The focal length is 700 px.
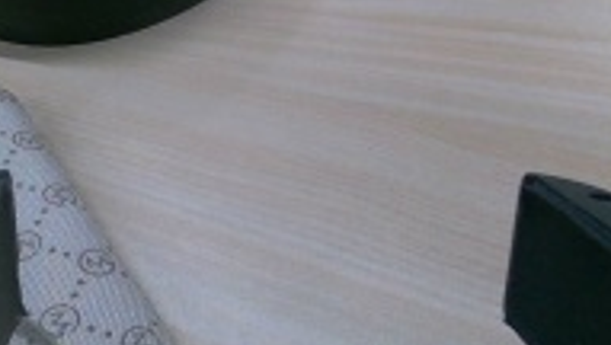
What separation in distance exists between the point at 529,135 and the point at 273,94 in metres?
0.071

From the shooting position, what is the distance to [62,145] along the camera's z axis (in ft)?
0.686

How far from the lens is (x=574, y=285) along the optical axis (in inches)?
3.46

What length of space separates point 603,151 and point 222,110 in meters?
0.102

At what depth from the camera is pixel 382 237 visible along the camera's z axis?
178 millimetres

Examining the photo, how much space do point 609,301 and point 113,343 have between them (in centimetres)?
9.7

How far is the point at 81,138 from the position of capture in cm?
21.0

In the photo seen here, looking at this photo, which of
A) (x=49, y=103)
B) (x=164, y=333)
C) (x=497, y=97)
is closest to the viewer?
(x=164, y=333)

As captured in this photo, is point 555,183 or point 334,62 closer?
point 555,183

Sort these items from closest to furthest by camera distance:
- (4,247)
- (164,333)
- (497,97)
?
(4,247)
(164,333)
(497,97)

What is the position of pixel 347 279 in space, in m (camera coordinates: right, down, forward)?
(0.009, 0.026, 0.173)

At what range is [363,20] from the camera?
223 mm

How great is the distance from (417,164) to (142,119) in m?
0.083

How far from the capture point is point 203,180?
7.68 inches

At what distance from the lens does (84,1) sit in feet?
0.719

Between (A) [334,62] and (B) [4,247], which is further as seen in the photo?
(A) [334,62]

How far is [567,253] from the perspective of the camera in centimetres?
8.9

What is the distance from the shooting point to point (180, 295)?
17.5 cm

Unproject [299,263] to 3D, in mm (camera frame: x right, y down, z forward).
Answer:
(-2, 23, 177)

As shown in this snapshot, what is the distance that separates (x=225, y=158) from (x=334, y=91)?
1.49 inches

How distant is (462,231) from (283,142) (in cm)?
5.5

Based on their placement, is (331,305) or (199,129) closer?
(331,305)

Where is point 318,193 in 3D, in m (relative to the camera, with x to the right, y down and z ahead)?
(0.003, 0.006, 0.188)
